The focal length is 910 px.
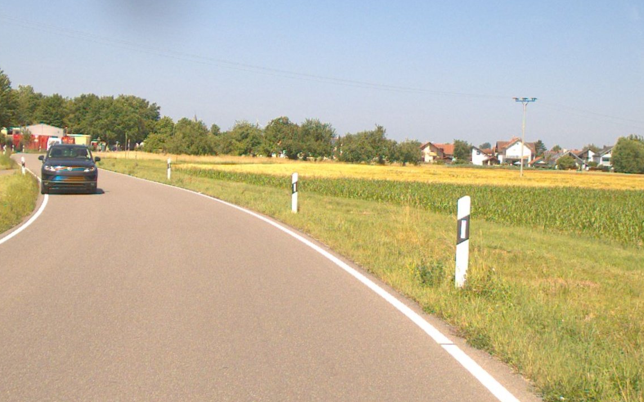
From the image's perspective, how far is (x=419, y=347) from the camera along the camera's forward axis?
284 inches

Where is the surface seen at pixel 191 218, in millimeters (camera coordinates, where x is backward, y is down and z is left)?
(-21287, 390, 3062)

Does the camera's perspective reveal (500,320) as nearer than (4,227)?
Yes

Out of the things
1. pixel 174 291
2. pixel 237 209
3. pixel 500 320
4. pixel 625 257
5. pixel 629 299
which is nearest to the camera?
pixel 500 320

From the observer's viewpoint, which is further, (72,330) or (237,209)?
(237,209)

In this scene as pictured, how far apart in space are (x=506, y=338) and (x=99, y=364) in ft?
9.99

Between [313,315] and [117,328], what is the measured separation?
187 cm

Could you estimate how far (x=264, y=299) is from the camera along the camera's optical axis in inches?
377

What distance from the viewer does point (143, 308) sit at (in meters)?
8.96

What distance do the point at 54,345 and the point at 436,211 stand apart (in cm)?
3110

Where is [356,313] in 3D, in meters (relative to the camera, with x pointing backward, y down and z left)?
(-8.74, 1.02, -0.33)

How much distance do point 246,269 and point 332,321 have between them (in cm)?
396

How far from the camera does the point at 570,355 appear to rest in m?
6.29

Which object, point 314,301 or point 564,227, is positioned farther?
point 564,227

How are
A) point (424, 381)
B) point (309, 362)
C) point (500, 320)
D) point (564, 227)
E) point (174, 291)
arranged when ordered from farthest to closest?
point (564, 227), point (174, 291), point (500, 320), point (309, 362), point (424, 381)

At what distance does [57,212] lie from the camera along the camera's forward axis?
23.4 m

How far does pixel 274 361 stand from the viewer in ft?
22.4

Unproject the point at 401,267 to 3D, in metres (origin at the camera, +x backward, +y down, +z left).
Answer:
(-11.85, 0.82, -1.02)

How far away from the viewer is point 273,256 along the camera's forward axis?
13568 millimetres

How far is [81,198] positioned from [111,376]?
2390 cm

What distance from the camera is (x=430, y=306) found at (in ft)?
29.0

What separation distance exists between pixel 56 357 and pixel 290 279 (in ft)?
14.9

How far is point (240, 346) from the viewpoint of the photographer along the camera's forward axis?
284 inches
